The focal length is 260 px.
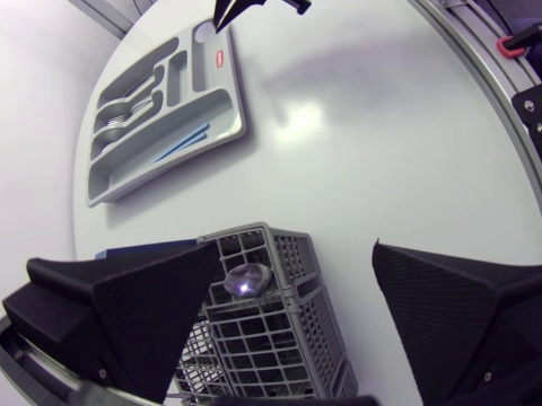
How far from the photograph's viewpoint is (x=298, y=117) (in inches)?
12.33

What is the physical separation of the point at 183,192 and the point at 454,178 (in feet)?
1.193

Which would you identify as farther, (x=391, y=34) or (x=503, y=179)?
(x=391, y=34)

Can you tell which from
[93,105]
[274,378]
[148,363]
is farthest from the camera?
[93,105]

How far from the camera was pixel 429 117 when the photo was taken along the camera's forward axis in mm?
246

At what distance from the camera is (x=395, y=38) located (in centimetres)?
27.1

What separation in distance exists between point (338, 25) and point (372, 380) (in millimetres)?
489

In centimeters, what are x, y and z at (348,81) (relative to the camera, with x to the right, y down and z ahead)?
(9.8, -15.6, 29.3)

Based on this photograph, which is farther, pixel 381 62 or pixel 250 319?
pixel 381 62

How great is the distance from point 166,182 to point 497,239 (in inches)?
18.33

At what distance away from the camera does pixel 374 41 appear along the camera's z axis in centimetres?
28.4

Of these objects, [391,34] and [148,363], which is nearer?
[148,363]

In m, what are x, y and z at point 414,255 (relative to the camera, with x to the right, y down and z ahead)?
(0.045, 0.018, 0.071)

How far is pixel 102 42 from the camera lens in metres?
0.767

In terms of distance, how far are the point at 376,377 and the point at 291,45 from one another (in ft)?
1.534

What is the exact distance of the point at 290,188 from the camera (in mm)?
305

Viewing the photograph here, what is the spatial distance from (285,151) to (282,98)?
3.09 inches

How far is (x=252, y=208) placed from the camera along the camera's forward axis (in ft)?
1.055

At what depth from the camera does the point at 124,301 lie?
5.3cm

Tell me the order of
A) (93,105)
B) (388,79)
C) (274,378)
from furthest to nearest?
(93,105) > (388,79) > (274,378)

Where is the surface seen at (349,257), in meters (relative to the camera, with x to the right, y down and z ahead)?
(0.085, 0.061, 0.266)

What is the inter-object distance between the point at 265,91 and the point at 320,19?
0.156 m

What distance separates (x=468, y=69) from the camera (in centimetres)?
22.5
